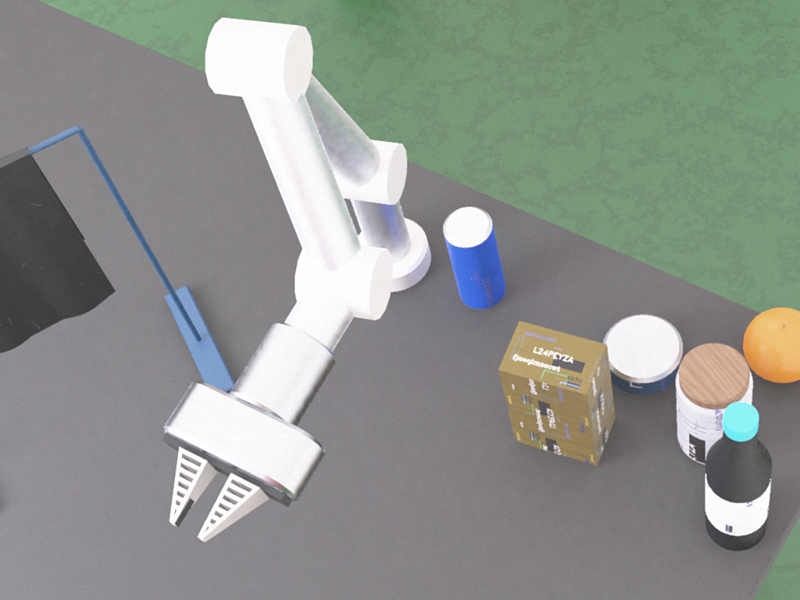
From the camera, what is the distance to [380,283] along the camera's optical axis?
1.32 m

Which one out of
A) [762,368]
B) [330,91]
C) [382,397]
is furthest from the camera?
[330,91]

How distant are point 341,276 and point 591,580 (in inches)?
16.41

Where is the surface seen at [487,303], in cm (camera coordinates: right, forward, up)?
(9.8, 163.0, -0.4)

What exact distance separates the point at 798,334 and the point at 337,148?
507 mm

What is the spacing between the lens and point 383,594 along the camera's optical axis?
1.48m

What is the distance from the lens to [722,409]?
1395 millimetres

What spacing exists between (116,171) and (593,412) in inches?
29.32

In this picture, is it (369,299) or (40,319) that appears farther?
(40,319)

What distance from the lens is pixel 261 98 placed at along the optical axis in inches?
48.70

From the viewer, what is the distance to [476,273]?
5.175ft

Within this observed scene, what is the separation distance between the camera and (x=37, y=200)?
139.0 cm

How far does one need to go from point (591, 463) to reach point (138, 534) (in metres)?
0.49

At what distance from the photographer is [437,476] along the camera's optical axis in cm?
154.3

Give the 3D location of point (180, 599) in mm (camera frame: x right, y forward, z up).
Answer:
(-230, 1520, -314)

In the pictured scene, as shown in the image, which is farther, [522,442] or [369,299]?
[522,442]

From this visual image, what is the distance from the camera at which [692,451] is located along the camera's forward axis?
148.1cm
